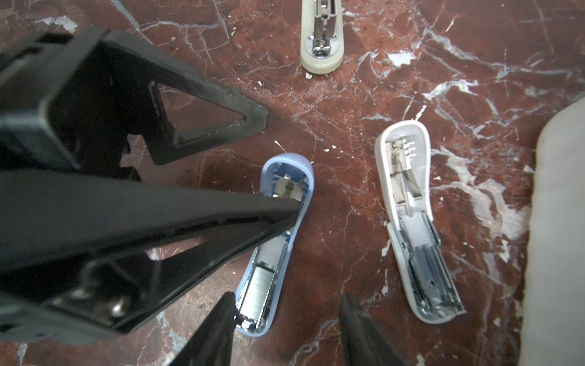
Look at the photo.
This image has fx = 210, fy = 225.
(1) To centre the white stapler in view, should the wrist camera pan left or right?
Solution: right
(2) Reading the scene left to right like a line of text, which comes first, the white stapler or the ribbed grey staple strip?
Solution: the ribbed grey staple strip
